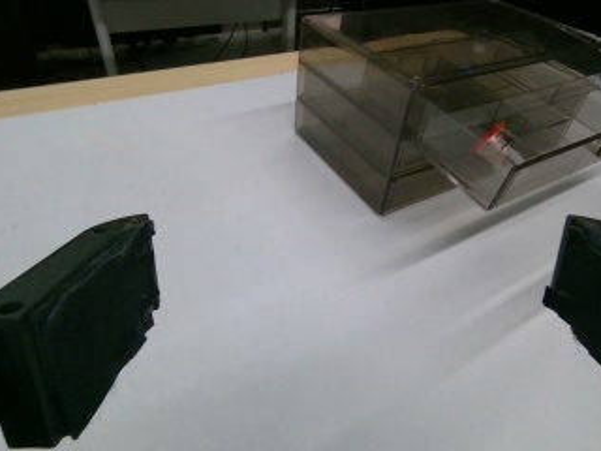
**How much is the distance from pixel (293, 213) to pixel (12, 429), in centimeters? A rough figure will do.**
I get 25 cm.

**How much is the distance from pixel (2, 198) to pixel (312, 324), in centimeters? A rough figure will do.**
I get 24 cm.

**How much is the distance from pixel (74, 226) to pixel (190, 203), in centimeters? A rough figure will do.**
I get 8 cm.

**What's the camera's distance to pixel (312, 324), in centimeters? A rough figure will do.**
Pixel (312, 324) sits about 24 cm away.

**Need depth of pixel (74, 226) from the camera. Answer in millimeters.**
Pixel (74, 226) sits about 283 mm away.

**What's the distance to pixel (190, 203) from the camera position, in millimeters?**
306 mm, roughly.

